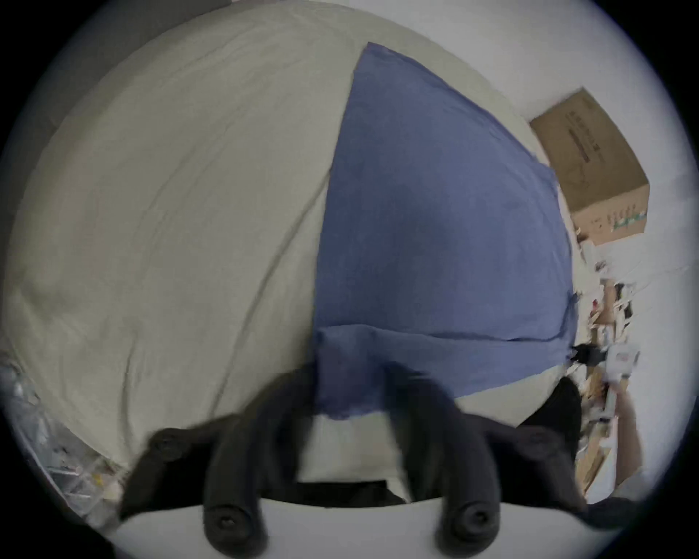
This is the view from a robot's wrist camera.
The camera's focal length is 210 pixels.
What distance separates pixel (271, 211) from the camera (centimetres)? 11.1 centimetres
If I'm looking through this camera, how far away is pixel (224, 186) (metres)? 0.100 metres
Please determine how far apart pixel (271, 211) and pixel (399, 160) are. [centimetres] 11.5 centimetres
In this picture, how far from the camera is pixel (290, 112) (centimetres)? 12.2 centimetres
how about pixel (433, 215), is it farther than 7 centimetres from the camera Yep
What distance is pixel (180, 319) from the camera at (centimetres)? 8.5 centimetres
